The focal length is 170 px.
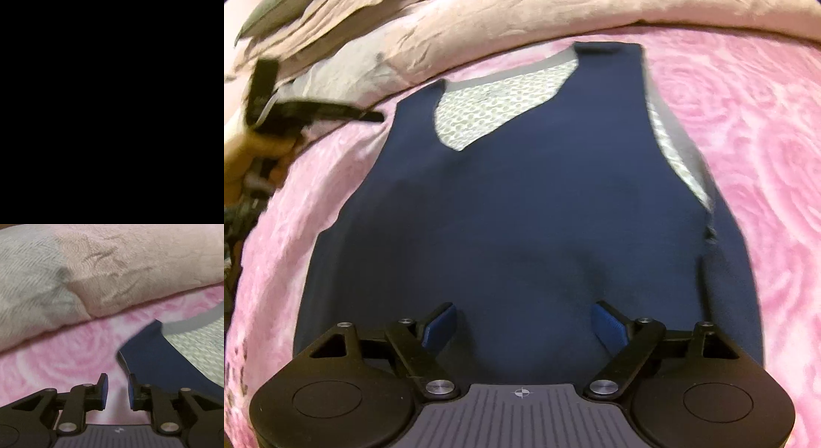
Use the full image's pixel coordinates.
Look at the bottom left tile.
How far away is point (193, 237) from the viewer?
255 millimetres

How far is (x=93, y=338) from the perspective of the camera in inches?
8.48

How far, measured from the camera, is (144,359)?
198 millimetres

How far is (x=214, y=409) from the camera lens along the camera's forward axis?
0.222 feet

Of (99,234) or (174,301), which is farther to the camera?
(174,301)

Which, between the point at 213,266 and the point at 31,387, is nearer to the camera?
the point at 31,387

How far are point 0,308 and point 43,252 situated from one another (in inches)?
3.16

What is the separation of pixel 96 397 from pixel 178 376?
0.126 meters

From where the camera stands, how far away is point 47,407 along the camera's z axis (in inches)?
2.92

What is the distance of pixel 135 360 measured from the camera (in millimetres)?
196

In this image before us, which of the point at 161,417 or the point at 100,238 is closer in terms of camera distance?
the point at 161,417

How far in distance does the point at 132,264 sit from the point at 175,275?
0.081 m

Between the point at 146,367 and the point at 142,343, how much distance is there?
0.033 metres

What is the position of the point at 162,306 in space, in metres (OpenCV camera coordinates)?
(0.077, -0.045, 0.258)

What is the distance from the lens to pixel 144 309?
0.250m

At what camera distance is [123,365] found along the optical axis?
0.647ft

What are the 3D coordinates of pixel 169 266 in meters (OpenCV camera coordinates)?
(0.084, -0.103, 0.232)
